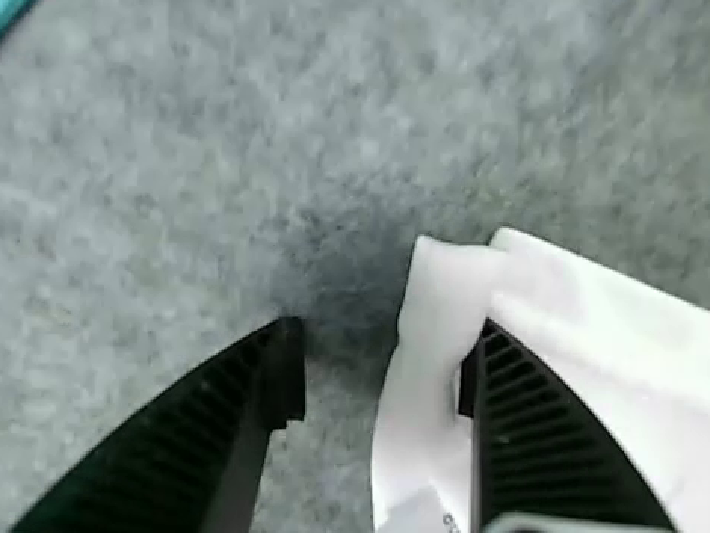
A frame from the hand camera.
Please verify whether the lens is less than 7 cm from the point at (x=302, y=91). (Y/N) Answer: N
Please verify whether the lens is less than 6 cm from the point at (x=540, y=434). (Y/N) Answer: N
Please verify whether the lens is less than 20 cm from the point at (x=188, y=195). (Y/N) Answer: Y
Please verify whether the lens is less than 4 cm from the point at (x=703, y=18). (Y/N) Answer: N
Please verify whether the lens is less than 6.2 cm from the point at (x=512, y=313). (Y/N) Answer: N
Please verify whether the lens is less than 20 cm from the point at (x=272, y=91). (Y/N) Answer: Y
